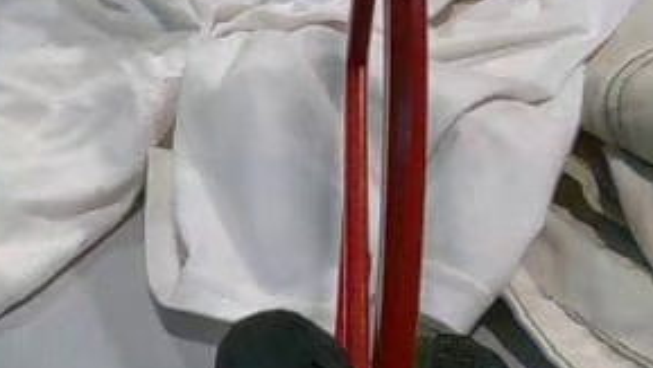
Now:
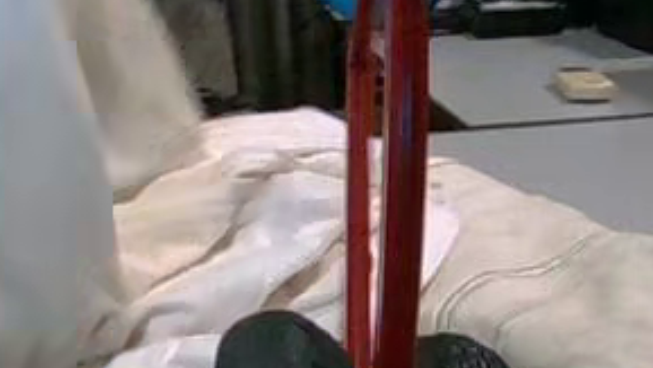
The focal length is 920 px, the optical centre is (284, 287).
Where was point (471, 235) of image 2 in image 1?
[647, 6]
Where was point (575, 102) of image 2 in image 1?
out of view
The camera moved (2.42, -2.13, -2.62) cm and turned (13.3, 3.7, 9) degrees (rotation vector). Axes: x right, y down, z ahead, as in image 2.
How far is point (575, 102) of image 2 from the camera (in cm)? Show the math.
In image 1: out of view, so can't triangulate
Depth: about 94.2 cm
